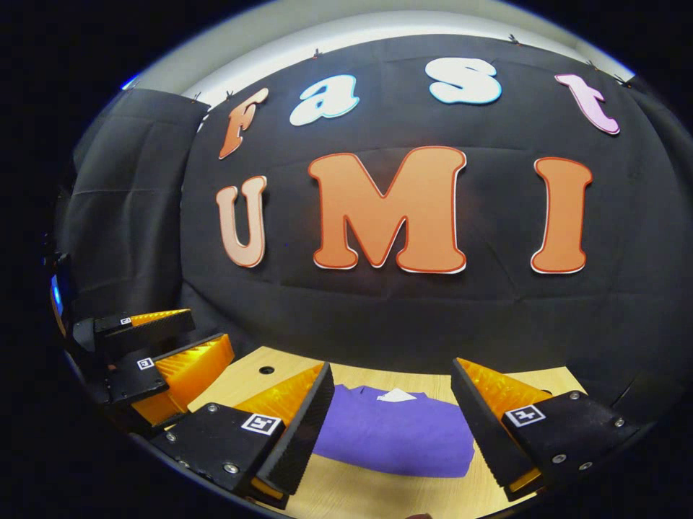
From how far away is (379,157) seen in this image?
0.461 m

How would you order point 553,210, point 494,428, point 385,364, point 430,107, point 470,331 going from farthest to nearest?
1. point 385,364
2. point 470,331
3. point 430,107
4. point 553,210
5. point 494,428

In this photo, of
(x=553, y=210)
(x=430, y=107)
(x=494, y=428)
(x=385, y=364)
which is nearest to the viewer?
(x=494, y=428)

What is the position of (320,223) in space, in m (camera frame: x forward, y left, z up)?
(0.555, 0.063, 0.099)

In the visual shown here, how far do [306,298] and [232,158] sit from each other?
596mm

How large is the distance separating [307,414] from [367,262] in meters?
0.455

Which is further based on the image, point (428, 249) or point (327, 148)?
point (327, 148)

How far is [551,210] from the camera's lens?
1.085 ft

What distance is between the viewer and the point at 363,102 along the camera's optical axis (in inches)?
18.26

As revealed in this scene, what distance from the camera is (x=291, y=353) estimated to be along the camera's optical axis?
30.47 inches

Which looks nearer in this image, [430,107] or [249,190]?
[430,107]

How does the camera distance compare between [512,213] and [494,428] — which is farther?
[512,213]

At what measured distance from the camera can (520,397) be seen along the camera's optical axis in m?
0.066

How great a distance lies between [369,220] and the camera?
496 mm

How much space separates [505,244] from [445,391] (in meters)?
0.466

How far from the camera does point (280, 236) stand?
2.025ft

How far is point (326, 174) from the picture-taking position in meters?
0.516

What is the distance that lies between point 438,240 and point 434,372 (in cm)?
45.3

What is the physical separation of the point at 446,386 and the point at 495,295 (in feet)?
1.103

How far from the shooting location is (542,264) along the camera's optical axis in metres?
0.369

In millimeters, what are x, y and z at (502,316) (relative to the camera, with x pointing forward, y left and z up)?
(445, -364, -155)

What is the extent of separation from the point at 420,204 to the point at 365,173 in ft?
0.471

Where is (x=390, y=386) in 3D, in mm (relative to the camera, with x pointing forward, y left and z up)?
(563, -114, -410)
